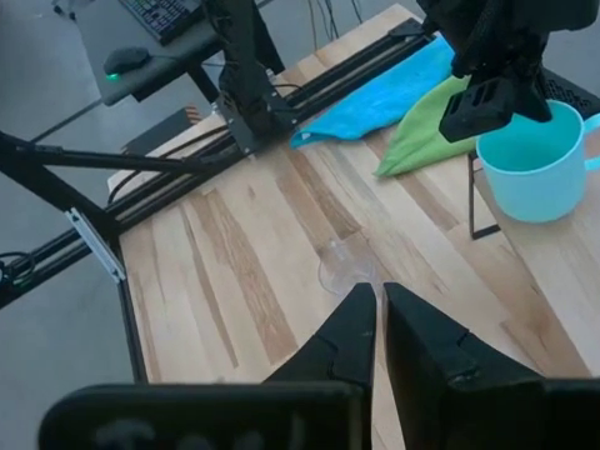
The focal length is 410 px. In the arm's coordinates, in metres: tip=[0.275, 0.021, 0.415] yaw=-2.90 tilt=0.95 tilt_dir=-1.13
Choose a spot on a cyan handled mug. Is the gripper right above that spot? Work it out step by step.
Cyan handled mug: at (515, 148)
Where the gripper would land: (449, 438)
Offset right in the image ≈ 0.106 m
Offset up in the image ≈ 0.234 m
Image right, in the arm's axes = (cos(yaw), sin(yaw)) = (cos(-2.90), sin(-2.90)) = (-0.971, -0.239)
Image up, in the arm's axes = (-sin(yaw), cos(yaw)) = (0.239, -0.971)
Move = offset right · image right + offset up · image up = 0.106 · (-0.971, -0.239) + 0.234 · (0.239, -0.971) = (-0.047, -0.253) m
New position = tip + move = (0.275, 0.021) + (-0.047, -0.253) = (0.228, -0.232) m
Length of the move = √((-0.047)² + (-0.253)²) = 0.257 m
Lined up (within 0.02 m)? 0.257 ≥ 0.02, so no
